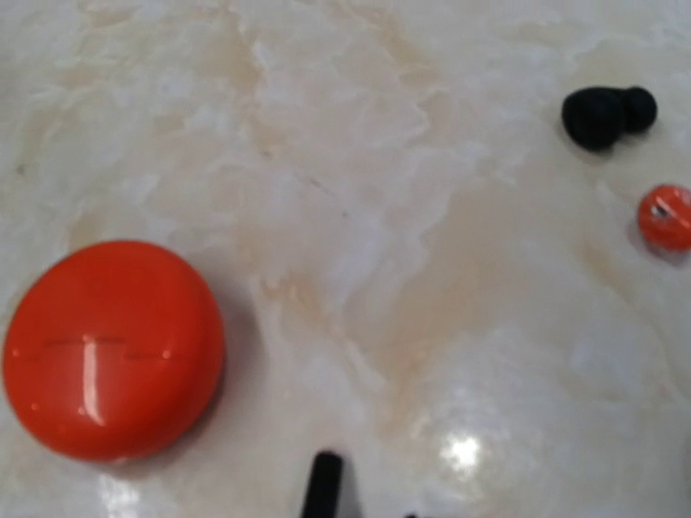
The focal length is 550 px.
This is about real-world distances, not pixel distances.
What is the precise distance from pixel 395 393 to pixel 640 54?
5.57 inches

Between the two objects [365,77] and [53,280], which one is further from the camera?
[365,77]

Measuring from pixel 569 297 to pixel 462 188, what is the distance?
39 millimetres

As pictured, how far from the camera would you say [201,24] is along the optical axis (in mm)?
190

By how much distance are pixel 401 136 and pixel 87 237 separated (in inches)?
3.56

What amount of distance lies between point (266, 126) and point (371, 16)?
6.2 centimetres

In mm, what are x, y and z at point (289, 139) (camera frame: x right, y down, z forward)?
(-14, -34, 154)

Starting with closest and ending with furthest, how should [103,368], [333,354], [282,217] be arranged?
[103,368]
[333,354]
[282,217]

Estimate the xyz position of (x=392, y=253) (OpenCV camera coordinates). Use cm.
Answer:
(1.2, -0.2, 13.1)

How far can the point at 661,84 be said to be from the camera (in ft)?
0.51

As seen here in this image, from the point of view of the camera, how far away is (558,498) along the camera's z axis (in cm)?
9.8

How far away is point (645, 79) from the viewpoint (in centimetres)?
15.8

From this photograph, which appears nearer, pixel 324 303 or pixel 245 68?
pixel 324 303

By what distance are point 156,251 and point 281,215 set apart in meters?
0.04

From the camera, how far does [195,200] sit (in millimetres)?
145

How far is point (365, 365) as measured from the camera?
0.12m

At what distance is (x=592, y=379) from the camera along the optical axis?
11.0cm

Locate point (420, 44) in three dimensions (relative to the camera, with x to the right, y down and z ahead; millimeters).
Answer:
(26, -70, 173)

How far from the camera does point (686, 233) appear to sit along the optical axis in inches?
4.55

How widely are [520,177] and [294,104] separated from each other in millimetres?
70

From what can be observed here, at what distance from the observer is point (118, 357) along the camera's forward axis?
0.326 feet

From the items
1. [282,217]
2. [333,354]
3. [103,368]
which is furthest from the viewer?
[282,217]

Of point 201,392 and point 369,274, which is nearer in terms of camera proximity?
point 201,392
